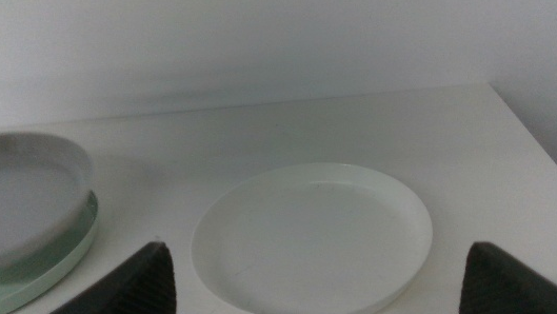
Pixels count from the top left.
Guess how far the spot at (382,223) is from the lens. Answer in a sentence. The camera is separated from the spot at (382,223) by 15.2 inches.
What distance is the spot at (287,298) from the camera at? Answer in a sentence. The spot at (287,298) sits 13.0 inches from the camera.
Roughly how much farther back than the spot at (266,179) is the spot at (245,160)? Answer in a sentence. The distance from the camera to the spot at (245,160) exceeds that to the spot at (266,179) by 3.0 inches.
